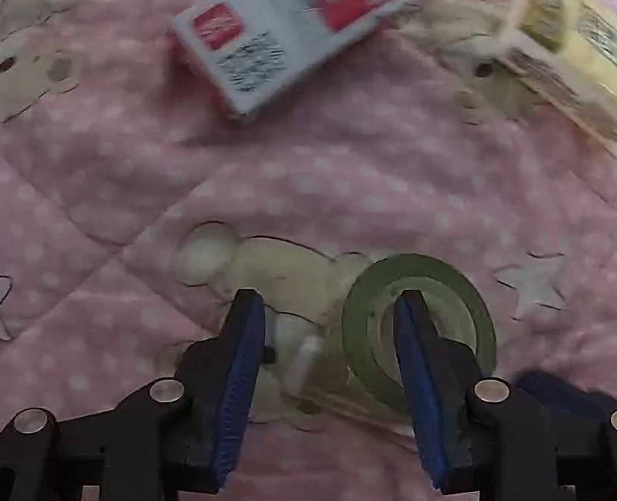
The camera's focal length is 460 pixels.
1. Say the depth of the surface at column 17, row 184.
0.121 m
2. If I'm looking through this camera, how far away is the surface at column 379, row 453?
0.130 m
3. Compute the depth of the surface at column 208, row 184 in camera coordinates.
0.131 m
